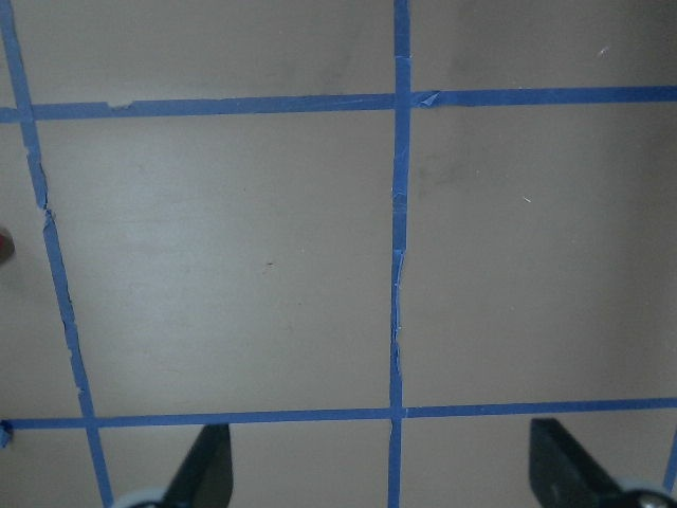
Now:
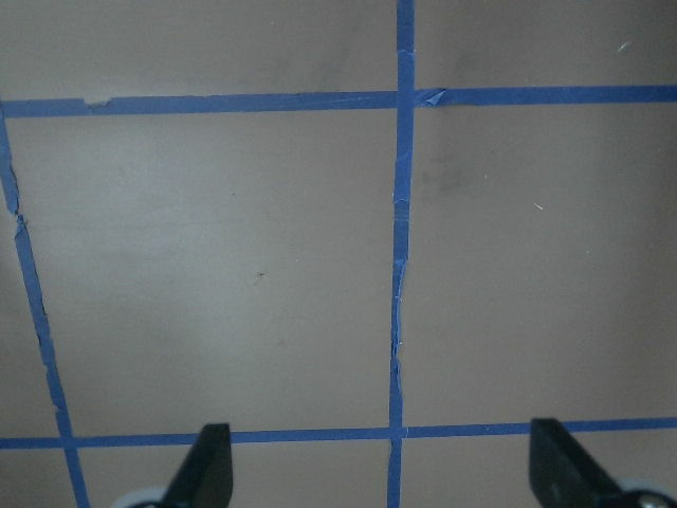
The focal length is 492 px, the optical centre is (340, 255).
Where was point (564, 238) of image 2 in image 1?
[551, 229]
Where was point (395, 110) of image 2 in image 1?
[393, 111]
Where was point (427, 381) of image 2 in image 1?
[425, 364]
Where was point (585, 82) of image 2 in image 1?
[568, 84]
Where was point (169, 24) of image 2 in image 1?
[186, 34]
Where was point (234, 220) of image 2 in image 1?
[245, 213]
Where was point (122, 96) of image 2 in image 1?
[142, 100]
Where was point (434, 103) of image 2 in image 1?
[429, 104]
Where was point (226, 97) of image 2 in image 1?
[238, 100]
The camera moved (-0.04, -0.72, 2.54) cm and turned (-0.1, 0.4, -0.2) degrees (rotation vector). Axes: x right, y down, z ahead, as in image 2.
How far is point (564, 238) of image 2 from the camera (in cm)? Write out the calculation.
In image 1: (551, 229)
Lens distortion: small
Without the rotation = (551, 229) rotated by (0.1, -0.4, 0.2) degrees = (547, 229)
Disparity in x = 547 - 564 = -17 px
Pixels from centre = 547 - 340 = 207 px
Depth = (focal length · move right - pixels from centre · move ahead) / disparity = (492 · (-0.04) - 207 · 2.54) / (-17) = (-19.68 - 525.78) / (-17) = -545.46 / (-17) = 32.1 cm
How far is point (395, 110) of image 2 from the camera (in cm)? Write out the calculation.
In image 1: (393, 111)
Lens distortion: small
Without the rotation = (393, 111) rotated by (0.1, -0.4, 0.2) degrees = (390, 110)
Disparity in x = 390 - 395 = -5 px, too small to triangulate
Estimated depth ≈ 29.3 cm
